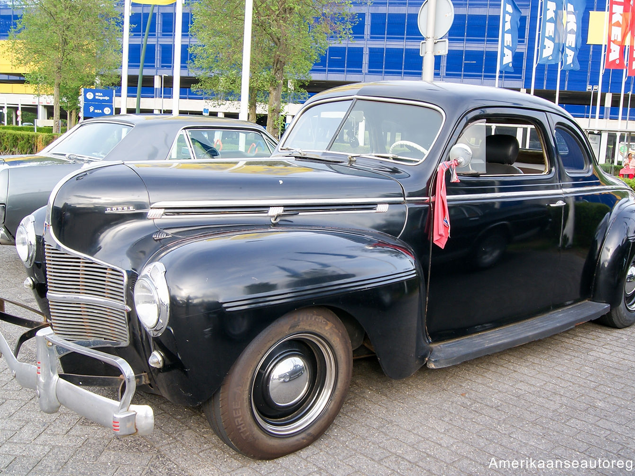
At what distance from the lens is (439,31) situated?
773 cm

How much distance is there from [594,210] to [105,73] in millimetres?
30428

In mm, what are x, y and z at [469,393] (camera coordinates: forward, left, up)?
(3573, -980, -1002)

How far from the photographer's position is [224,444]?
2.86 metres

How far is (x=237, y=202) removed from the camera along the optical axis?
10.1 feet

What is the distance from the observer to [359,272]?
2838 mm

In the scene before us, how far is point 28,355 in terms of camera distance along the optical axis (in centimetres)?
393

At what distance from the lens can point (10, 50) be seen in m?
27.7

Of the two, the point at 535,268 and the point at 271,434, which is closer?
the point at 271,434

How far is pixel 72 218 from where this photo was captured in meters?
2.87

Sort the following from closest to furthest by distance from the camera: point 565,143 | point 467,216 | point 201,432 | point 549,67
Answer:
point 201,432, point 467,216, point 565,143, point 549,67

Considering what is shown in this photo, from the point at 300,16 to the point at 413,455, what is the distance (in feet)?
46.2

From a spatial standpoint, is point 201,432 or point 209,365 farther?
point 201,432

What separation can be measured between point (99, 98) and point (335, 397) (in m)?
21.1

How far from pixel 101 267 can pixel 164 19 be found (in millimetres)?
49980

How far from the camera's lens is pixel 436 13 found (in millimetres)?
7711

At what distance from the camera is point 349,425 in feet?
10.2

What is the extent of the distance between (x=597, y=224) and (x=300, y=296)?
3.01 m

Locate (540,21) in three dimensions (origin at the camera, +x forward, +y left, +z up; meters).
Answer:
(29.38, -11.83, 11.51)

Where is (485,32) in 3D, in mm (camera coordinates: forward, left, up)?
(42872, -12974, 15920)

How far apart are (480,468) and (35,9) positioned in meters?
27.6

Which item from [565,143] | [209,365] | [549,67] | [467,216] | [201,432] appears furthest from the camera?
[549,67]

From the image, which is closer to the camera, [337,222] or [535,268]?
[337,222]
